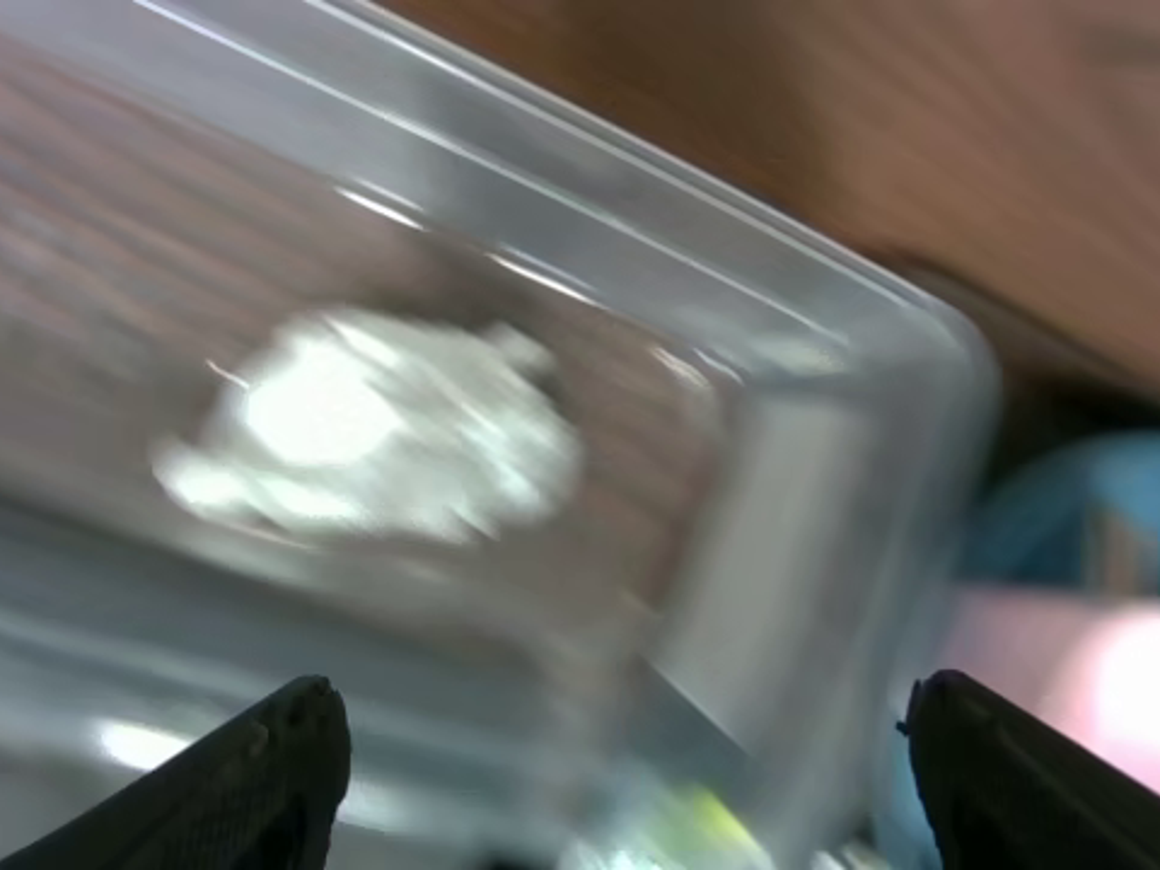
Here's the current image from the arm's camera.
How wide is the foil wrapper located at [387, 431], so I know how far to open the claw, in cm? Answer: 6.3 cm wide.
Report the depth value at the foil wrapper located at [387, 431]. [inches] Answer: Maybe 8.8 in.
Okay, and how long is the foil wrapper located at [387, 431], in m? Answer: It's 0.103 m long.
